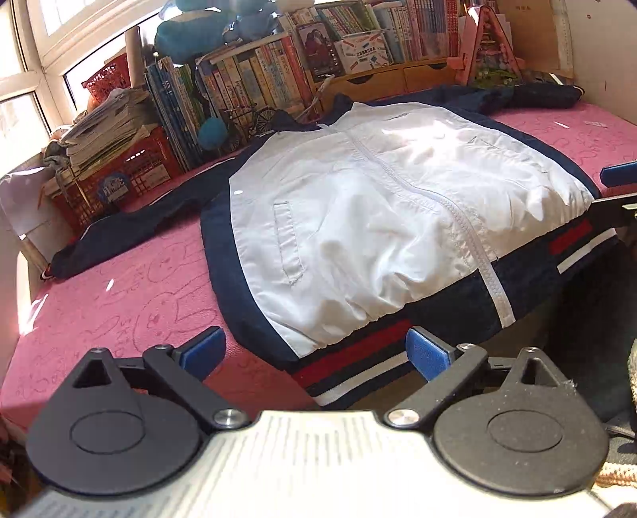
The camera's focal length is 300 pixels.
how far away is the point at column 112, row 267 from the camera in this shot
37.7 centimetres
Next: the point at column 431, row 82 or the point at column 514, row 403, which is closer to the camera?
the point at column 514, row 403
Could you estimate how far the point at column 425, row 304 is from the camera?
19.3 centimetres
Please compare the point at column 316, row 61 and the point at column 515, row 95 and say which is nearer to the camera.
the point at column 515, row 95
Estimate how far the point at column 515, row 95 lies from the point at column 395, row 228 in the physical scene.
51.2 centimetres
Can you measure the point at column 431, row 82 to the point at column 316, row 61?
31.7 centimetres
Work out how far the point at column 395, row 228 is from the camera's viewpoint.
21.8 centimetres
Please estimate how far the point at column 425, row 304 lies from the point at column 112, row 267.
43.2 centimetres
